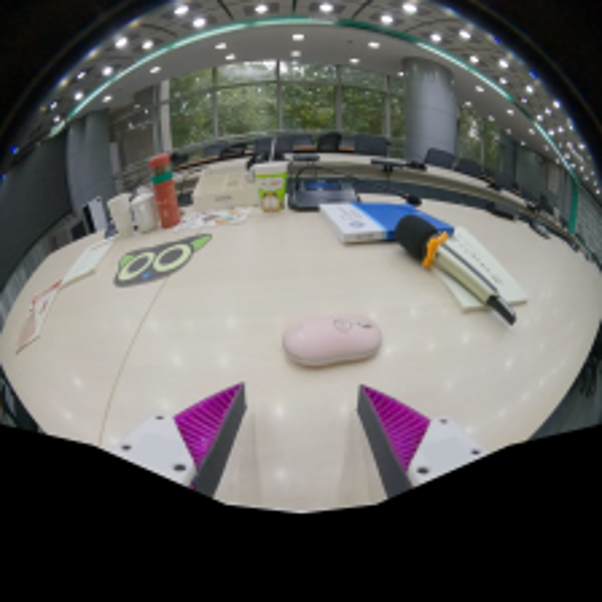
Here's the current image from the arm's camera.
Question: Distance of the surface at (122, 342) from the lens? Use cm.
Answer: ~25.5 centimeters.

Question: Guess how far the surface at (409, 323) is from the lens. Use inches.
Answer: ~11.0 inches.

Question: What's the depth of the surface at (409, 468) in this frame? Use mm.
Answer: ~64 millimeters.

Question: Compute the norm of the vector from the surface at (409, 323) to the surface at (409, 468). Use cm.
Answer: ~23.8 centimeters.

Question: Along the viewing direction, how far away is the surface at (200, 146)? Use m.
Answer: ~3.837 meters.

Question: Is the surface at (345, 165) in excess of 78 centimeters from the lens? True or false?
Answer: True.

